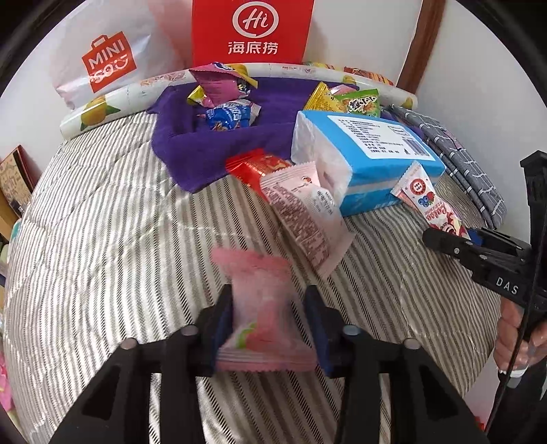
[request] If this photo were flipped upside down, would the large pink packet at <265, 341> appear below the white packet at <306, 210>?
(a) yes
(b) no
[reply] b
[request] Looking from the bottom of the picture upward, is the large pink packet at <265, 341> seen earlier than the white packet at <306, 210>?
(a) no
(b) yes
[reply] b
